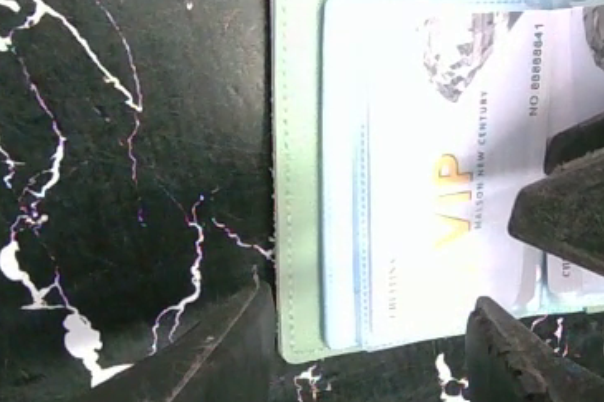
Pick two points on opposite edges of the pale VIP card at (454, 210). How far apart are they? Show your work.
True size ≈ 9.2 cm
Endpoints: (448, 335), (465, 11)
Apparent size = √((465 − 448)² + (335 − 11)²) = 324 px
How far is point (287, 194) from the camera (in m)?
0.18
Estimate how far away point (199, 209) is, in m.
0.18
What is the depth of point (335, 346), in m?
0.20
